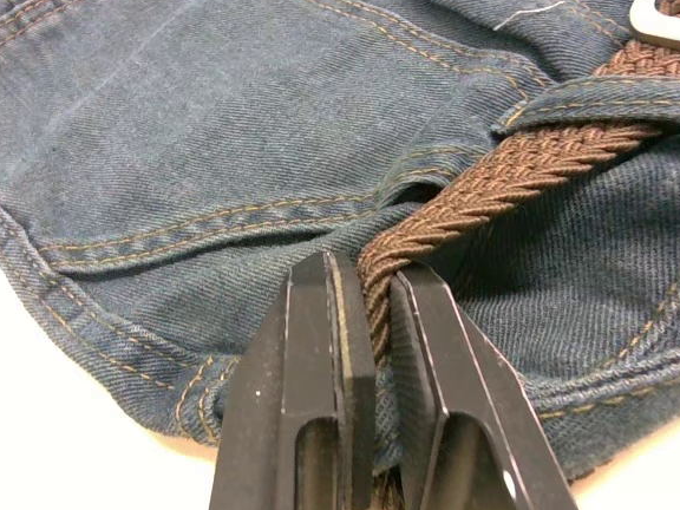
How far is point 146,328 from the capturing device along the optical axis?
0.346ft

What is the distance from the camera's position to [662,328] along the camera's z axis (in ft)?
0.262

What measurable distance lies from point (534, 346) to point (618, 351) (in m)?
0.013

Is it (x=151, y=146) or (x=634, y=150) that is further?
(x=151, y=146)

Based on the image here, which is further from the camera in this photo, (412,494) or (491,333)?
(491,333)

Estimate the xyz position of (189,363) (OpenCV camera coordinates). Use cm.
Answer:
(-3.2, 2.3, 10.1)

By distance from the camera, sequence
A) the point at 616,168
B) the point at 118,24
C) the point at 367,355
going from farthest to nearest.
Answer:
the point at 118,24
the point at 616,168
the point at 367,355

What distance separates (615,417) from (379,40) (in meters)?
0.107

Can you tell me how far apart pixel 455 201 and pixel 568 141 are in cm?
2.5

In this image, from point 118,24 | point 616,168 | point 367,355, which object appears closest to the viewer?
point 367,355

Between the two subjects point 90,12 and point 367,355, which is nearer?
point 367,355

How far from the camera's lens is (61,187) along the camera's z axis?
0.421 ft

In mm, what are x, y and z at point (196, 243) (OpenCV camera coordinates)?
(-34, -3, 111)

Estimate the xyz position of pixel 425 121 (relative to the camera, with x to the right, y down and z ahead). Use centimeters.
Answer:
(2.0, -3.2, 11.1)

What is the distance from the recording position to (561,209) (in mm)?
88

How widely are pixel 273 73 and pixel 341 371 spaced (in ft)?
0.324

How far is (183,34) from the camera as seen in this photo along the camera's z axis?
147mm

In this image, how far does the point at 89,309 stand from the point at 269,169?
5.5 cm

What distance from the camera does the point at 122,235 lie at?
0.385 feet

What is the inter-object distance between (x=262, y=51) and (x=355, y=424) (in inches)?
4.50

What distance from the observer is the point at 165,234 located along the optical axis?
4.52 inches

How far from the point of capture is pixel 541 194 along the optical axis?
0.284 feet

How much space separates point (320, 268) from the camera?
0.249ft
